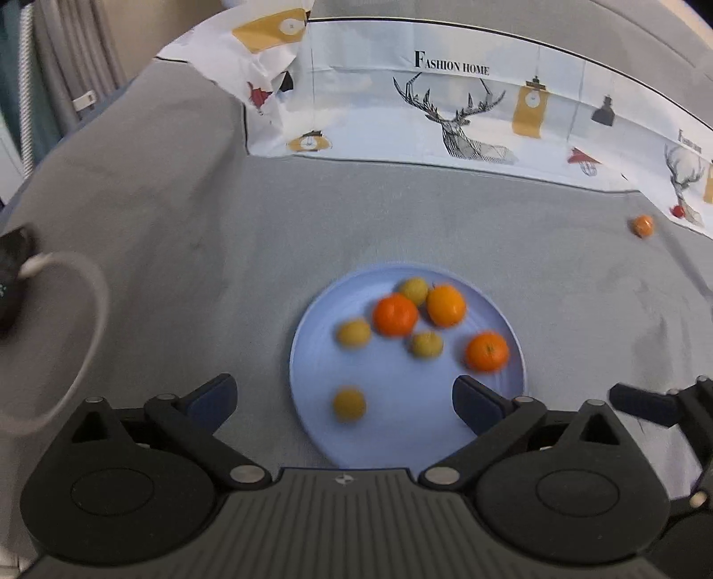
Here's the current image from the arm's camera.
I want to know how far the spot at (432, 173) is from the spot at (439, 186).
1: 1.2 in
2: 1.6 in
1
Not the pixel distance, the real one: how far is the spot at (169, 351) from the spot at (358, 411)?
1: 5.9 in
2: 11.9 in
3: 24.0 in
1
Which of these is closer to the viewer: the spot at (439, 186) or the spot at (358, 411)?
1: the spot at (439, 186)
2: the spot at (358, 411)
2
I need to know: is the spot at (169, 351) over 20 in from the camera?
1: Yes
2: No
2
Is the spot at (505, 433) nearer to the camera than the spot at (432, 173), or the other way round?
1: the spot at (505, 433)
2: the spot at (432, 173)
1
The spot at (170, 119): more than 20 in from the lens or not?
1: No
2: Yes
1
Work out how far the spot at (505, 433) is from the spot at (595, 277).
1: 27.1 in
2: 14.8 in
2
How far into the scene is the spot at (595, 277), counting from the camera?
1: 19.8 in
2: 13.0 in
2
